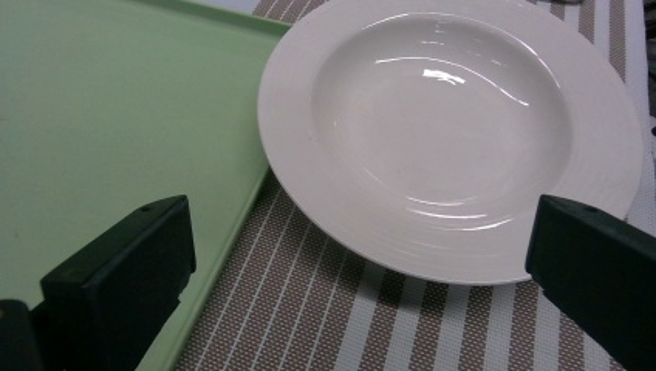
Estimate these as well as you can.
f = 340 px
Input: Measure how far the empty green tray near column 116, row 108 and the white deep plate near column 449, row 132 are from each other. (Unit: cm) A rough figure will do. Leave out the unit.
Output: 23
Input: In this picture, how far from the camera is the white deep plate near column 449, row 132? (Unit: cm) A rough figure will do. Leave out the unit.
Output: 22
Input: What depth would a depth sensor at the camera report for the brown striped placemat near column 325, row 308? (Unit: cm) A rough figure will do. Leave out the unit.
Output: 18
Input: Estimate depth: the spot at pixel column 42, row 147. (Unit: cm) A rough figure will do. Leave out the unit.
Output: 22
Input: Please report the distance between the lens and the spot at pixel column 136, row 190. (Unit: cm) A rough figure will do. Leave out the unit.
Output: 21
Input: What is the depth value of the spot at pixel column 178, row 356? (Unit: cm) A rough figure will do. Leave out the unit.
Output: 16
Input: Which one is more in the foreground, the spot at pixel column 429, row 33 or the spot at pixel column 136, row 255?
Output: spot at pixel column 136, row 255
